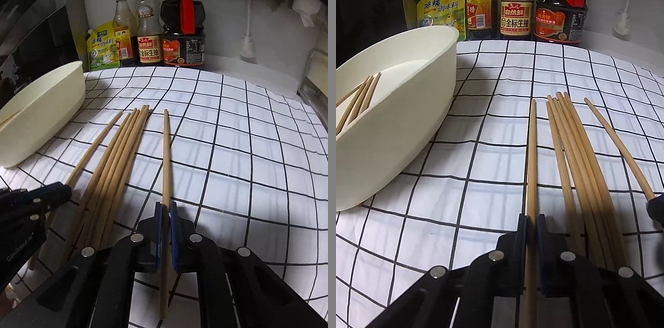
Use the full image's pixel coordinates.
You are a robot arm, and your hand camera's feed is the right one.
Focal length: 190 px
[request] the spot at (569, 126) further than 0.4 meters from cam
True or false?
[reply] false
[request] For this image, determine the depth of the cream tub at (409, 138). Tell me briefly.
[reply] Roughly 0.136 meters.
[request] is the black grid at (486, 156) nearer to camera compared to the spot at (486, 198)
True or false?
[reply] false
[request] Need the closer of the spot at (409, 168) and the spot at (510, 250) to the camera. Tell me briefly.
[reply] The closer one is the spot at (510, 250).
